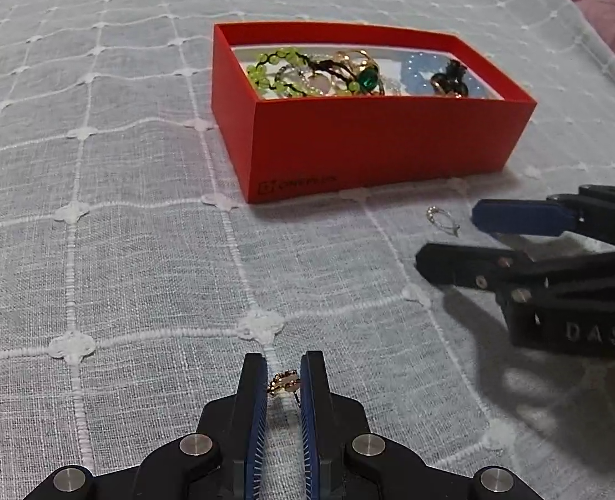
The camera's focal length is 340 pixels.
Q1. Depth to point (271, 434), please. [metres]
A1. Estimated at 0.123 metres.

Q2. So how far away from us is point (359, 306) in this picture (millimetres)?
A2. Roughly 164 millimetres from the viewpoint.

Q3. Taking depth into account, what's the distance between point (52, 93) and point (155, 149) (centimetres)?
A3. 12.1 centimetres

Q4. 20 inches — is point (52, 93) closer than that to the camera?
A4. Yes

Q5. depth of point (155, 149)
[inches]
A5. Roughly 8.2 inches.

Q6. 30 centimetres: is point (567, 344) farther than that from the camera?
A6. No

